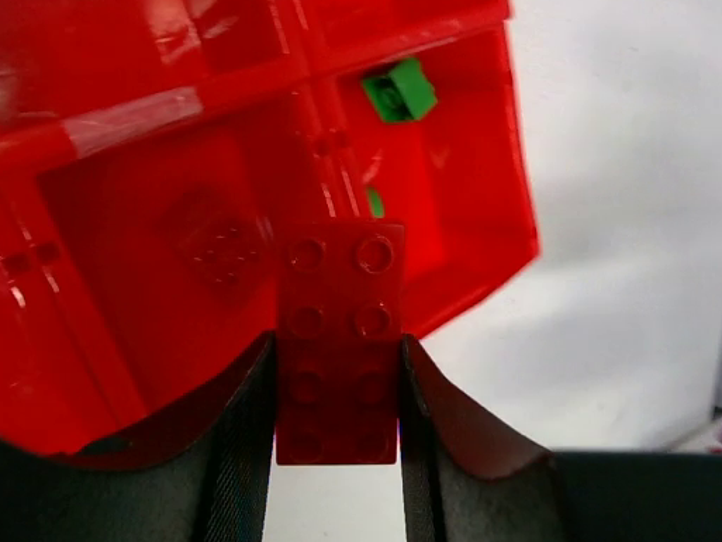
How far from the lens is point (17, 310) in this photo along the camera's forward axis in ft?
0.585

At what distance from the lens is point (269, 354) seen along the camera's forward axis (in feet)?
0.412

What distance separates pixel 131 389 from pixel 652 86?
0.508 m

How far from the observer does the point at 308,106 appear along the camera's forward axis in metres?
0.220

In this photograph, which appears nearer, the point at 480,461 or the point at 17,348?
the point at 480,461

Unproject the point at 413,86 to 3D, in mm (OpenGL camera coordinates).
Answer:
(29, 102, -306)

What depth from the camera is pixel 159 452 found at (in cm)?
7.0

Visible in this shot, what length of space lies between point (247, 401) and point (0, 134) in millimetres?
124

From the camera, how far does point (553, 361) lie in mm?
488

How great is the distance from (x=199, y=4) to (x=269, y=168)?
0.078 meters

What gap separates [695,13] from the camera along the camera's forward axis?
1.702 feet

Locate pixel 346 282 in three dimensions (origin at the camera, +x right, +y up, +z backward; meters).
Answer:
(-0.003, -0.003, -0.133)

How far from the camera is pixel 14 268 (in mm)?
173

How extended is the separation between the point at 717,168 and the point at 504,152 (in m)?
0.432

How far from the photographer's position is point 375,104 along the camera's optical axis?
12.89 inches

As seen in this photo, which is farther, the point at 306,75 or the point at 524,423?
the point at 524,423

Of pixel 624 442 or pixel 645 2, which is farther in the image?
pixel 624 442

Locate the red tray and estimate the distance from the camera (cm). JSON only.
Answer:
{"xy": [124, 258], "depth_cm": 26.4}

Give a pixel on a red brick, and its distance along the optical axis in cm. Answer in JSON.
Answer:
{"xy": [339, 342], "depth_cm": 13.5}
